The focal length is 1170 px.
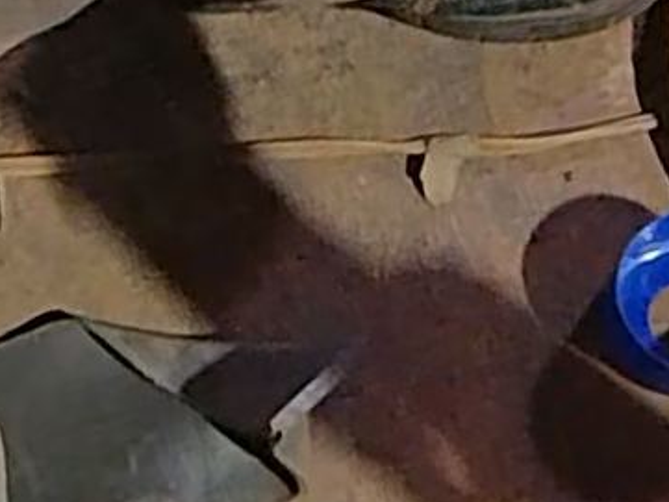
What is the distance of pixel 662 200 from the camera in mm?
559

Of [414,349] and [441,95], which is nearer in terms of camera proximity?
[414,349]

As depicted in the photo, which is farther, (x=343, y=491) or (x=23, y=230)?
(x=23, y=230)

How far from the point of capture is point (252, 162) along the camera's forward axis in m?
0.57

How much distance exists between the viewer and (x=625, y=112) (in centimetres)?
57.8

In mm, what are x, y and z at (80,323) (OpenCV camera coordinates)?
(-115, 33, 534)

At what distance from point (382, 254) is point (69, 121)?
0.17 metres

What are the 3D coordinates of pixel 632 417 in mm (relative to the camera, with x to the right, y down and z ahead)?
(134, 75, 514)

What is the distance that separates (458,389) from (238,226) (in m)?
0.13

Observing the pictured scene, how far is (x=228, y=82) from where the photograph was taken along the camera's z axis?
590 mm

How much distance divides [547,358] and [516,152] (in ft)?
0.35

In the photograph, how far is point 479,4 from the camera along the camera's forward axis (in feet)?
1.84

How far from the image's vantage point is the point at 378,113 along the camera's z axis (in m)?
0.58

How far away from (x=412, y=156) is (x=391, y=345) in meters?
0.10

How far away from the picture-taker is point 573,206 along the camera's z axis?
55.8 cm

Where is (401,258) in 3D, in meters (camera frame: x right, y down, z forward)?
(0.032, 0.004, 0.550)

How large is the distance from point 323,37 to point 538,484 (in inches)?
9.85

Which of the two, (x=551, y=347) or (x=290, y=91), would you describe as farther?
(x=290, y=91)

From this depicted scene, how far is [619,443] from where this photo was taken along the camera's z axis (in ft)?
1.67

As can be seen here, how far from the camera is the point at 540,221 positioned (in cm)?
55.5

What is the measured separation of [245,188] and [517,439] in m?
0.18
